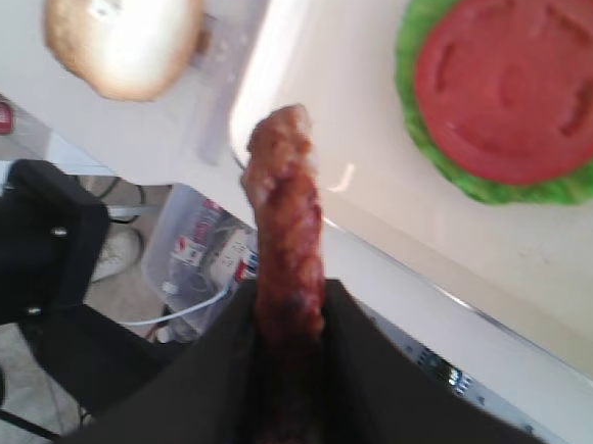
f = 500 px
Need depth of point [393, 59] from the camera. I need it in cm.
25.9 centimeters.
what depth is the meat patty located at [286, 277] at
I need it in cm.
9.4 centimeters.
How much larger is the depth of point [188, 75] than that of point [144, 46]? I need it in cm.
4.4 centimeters.
how far the meat patty located at [286, 277] from point [104, 45]
I need it in cm.
21.7 centimeters.
How much distance separates the camera from point [323, 423]? I need it in cm.
10.2 centimeters.
depth from camera for point [104, 45]
I need it in cm.
25.9 centimeters.
How far from the camera would you say point [458, 291] is? I need it in cm.
24.4 centimeters.
Point [54, 5] is how far from the camera? I need it in cm.
23.4 centimeters.
